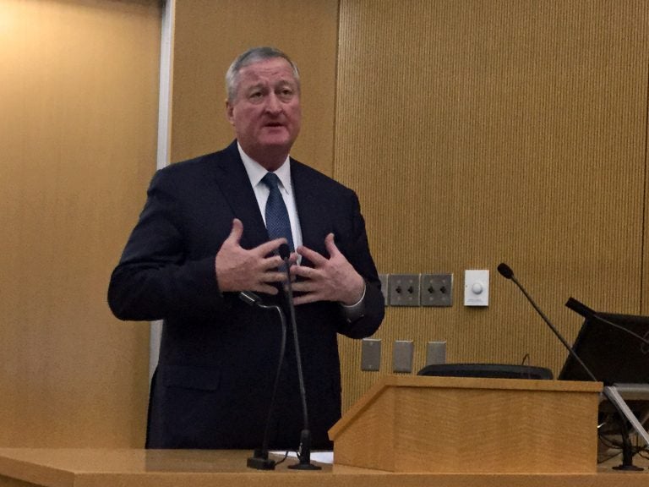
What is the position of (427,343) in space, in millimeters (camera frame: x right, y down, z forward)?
(401, 391, 4273)

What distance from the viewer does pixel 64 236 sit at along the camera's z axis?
4.34m

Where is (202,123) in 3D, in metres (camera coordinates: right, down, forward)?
(-0.49, -0.49, 4.41)

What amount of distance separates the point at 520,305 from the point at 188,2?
180cm

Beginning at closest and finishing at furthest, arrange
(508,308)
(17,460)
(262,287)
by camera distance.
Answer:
(17,460)
(262,287)
(508,308)

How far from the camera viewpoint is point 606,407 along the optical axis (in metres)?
2.47

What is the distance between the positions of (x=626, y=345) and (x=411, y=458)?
75 cm

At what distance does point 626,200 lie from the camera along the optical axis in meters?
3.68

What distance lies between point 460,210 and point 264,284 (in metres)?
1.95

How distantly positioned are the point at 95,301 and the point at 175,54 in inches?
40.9

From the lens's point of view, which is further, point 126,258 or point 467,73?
point 467,73

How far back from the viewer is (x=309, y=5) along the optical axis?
471cm

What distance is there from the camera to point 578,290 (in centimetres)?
379

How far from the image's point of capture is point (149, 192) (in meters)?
2.74

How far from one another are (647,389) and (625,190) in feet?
4.59

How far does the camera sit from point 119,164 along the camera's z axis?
14.7 feet

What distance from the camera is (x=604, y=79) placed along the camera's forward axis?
3.80 meters

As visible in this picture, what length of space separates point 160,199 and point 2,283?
174 centimetres

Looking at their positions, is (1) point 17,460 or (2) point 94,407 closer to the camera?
(1) point 17,460

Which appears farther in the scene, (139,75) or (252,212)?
(139,75)

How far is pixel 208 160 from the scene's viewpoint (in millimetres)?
2850

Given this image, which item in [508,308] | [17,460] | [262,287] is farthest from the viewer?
[508,308]

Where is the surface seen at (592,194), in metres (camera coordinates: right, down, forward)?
(0.93, -0.17, 3.79)
